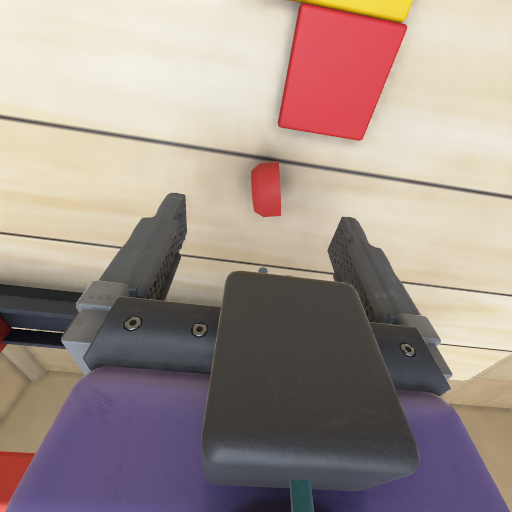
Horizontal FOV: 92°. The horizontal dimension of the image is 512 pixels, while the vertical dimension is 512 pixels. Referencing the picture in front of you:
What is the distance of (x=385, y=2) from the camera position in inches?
4.57

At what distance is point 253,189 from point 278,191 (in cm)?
1.6

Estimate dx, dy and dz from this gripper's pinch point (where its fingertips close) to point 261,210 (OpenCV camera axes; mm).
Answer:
(0, -9, 3)

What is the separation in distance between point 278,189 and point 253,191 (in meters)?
0.02

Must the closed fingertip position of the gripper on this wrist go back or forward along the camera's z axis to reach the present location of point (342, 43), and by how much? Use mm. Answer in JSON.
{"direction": "back", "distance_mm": 31}

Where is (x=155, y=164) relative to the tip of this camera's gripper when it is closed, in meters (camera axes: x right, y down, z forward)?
(-0.076, -0.045, 0.019)

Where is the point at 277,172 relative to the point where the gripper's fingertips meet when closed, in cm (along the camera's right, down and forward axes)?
(0.9, -3.1, -0.6)

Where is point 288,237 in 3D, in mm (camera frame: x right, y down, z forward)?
(28, -16, 215)

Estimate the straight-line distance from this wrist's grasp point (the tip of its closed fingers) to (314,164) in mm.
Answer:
61

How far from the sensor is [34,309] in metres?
0.24

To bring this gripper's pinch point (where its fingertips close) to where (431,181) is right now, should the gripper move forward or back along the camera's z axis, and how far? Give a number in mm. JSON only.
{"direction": "forward", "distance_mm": 23}

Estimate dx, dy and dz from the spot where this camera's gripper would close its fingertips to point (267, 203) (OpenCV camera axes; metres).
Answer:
(0.003, -0.013, -0.002)

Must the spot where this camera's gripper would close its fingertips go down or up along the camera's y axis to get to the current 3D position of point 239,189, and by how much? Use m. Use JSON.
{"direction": "up", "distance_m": 0.030}

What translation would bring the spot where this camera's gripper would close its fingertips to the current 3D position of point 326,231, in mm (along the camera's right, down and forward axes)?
(56, -1, 54)

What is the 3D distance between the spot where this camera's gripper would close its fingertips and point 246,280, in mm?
106

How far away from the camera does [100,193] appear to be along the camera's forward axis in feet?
0.63

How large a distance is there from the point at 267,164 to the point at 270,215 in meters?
0.03

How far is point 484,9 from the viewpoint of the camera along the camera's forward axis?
12.2cm

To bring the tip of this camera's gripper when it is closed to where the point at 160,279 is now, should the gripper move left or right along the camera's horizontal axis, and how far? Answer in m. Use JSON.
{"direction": "left", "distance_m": 0.048}

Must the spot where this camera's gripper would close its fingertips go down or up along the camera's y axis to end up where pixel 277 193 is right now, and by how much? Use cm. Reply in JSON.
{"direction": "up", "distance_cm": 1.8}
